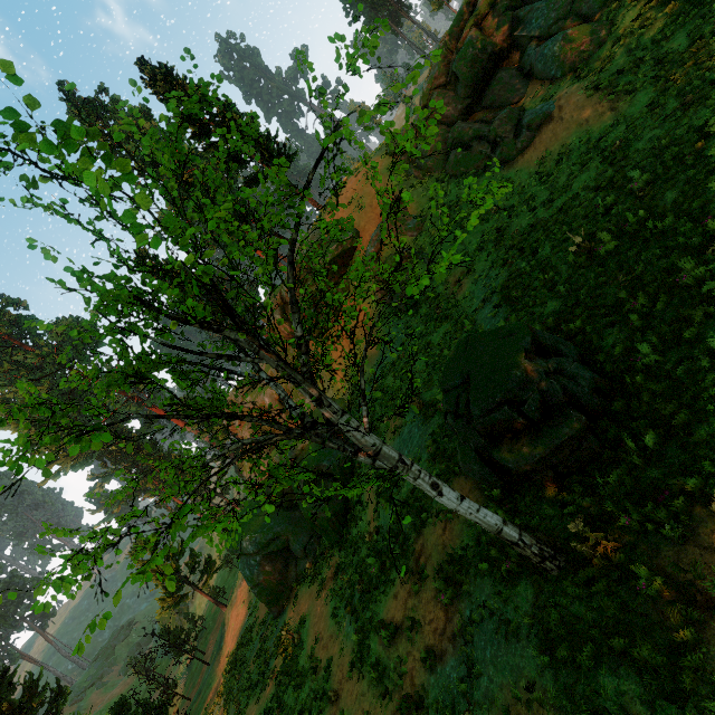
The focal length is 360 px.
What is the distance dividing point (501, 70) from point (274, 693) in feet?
103

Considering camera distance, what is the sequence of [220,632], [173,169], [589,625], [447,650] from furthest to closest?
[220,632], [447,650], [589,625], [173,169]

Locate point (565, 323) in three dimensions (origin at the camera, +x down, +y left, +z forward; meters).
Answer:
(-0.94, -5.74, 9.84)

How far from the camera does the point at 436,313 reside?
16.6 metres

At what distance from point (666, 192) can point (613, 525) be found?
8345mm

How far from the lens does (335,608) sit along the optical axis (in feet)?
49.3

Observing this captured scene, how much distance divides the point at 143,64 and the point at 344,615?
3596 cm

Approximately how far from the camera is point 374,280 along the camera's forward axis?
20.3 meters

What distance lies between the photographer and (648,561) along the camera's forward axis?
218 inches

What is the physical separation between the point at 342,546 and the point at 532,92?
2315 centimetres

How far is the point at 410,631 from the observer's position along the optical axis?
9633mm

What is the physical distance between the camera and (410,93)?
2712 inches

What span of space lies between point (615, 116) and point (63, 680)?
125m

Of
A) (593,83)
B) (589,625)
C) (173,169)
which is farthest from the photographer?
(593,83)

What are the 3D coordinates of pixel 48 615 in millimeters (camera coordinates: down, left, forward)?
(55014, 65993, 76375)

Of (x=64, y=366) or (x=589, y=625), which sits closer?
(x=589, y=625)

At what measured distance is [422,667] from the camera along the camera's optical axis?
8.67 metres

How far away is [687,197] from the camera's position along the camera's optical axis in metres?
8.38

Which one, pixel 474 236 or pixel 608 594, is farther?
pixel 474 236

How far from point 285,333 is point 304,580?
16280 millimetres

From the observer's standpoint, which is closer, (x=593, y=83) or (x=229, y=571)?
(x=593, y=83)

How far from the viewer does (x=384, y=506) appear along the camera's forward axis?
13.4m

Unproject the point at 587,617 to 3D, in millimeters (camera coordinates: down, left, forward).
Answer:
(4217, -3728, 5805)
